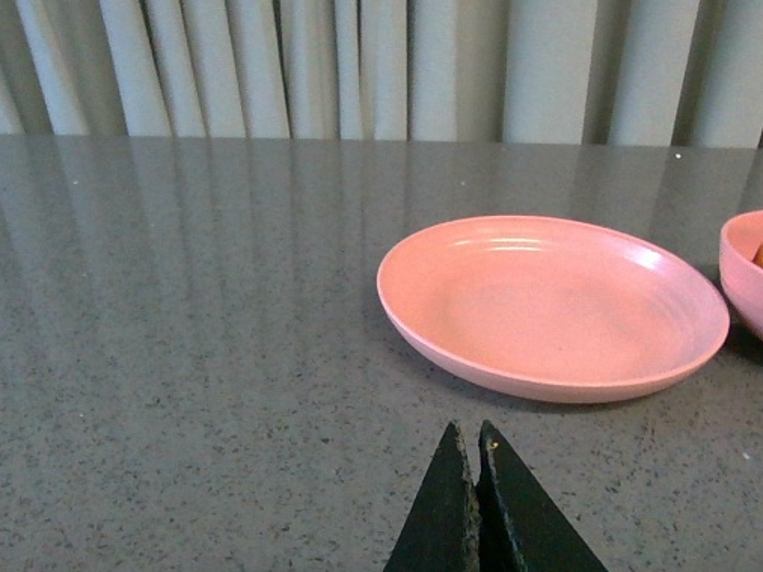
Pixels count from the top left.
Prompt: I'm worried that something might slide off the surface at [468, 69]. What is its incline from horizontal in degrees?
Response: 89 degrees

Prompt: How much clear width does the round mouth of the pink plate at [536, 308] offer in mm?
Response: 186 mm

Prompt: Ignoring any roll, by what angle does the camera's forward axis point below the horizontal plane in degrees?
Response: 28 degrees

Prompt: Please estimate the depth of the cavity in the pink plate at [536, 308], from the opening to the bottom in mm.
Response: 25 mm

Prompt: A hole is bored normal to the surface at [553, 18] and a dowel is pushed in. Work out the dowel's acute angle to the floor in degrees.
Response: 4 degrees

